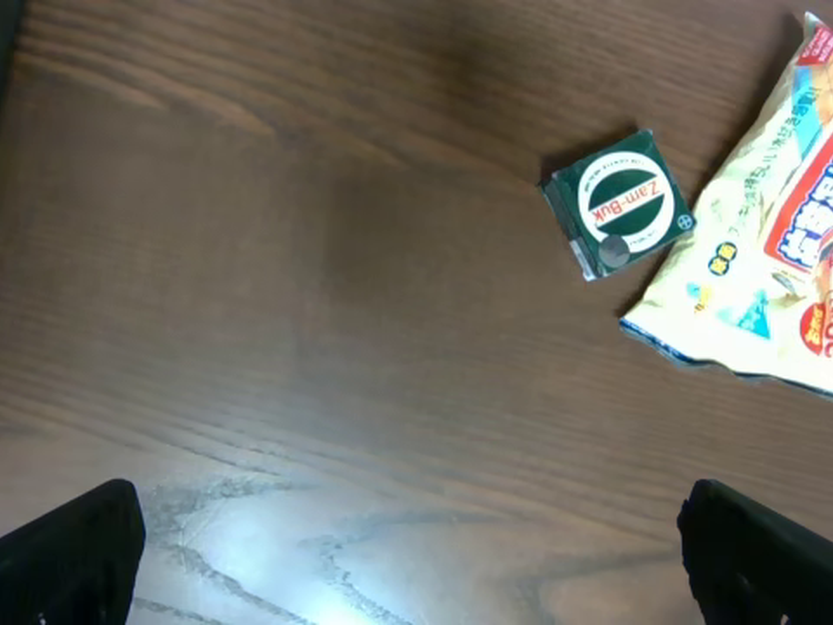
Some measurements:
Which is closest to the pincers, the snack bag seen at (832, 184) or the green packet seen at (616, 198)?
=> The jaws are nearer to one of the snack bag seen at (832, 184) and the green packet seen at (616, 198), namely the green packet.
